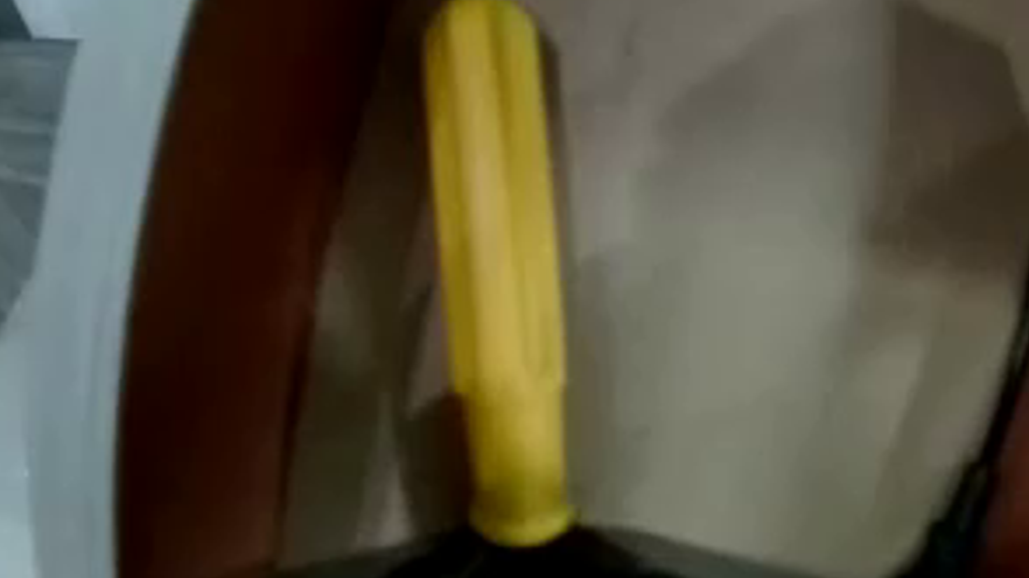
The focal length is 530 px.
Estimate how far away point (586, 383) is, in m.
0.109
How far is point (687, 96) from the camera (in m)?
0.103
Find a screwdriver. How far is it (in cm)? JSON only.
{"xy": [498, 257], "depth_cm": 9.9}
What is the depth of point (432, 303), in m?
0.107
